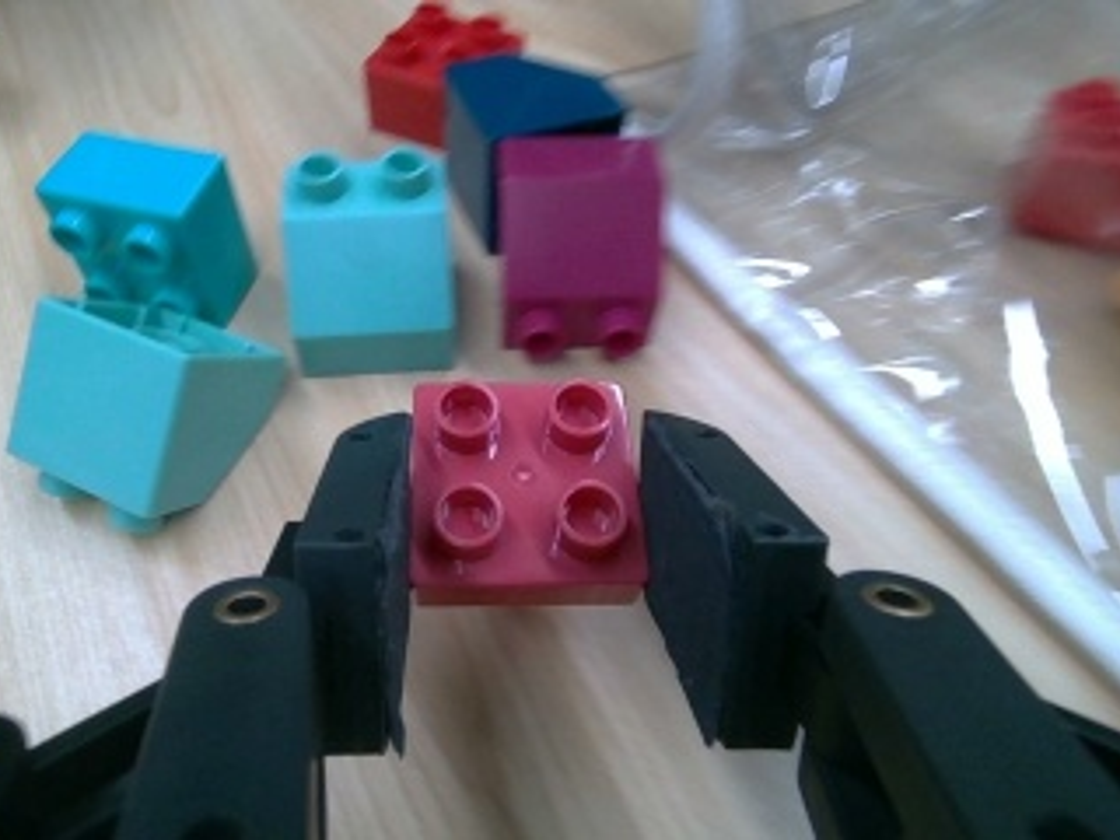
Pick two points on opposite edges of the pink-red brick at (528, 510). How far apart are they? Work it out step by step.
Actual size ≈ 2.7 cm
Endpoints: (528, 383), (528, 603)
Apparent size = 603 - 383 = 220 px
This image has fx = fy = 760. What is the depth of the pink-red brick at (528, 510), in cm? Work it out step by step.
Depth = focal length * actual size / apparent size = 760 * 2.7 / 220 = 9.3 cm
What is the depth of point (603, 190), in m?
0.144
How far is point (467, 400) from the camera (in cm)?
9.3
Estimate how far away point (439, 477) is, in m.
0.091
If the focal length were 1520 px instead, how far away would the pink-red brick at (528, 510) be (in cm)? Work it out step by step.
Depth = focal length * actual size / apparent size = 1520 * 2.7 / 220 = 18.7 cm
